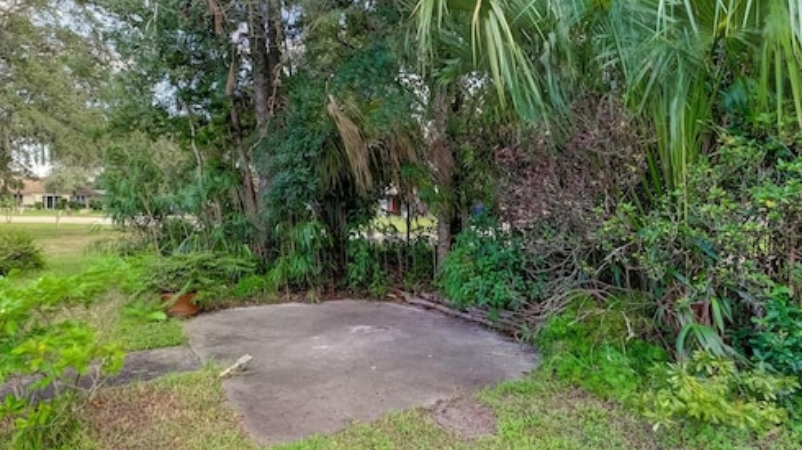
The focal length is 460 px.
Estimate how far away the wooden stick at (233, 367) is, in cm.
322.6
